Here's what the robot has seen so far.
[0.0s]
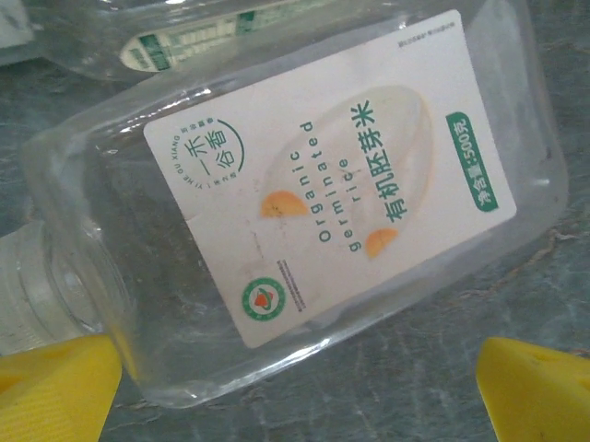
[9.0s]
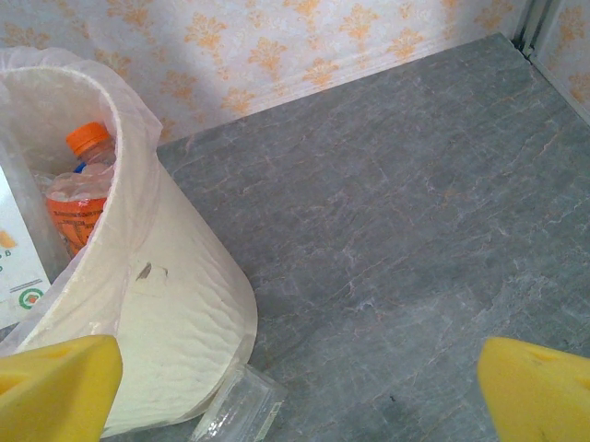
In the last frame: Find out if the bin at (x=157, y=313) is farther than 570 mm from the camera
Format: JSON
{"value": false}

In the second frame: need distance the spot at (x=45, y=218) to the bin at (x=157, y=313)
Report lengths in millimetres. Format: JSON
{"value_mm": 86}

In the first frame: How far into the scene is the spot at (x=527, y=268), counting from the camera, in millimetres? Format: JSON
{"value_mm": 176}

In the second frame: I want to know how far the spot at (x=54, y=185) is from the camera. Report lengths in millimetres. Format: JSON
{"value_mm": 210}

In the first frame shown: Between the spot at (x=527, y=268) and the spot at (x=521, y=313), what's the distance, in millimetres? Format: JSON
{"value_mm": 23}

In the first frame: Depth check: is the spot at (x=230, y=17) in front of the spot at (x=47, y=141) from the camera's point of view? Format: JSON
{"value": true}

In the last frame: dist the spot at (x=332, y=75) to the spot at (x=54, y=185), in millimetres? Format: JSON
{"value_mm": 484}

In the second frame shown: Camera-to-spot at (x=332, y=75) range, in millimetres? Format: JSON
{"value_mm": 595}

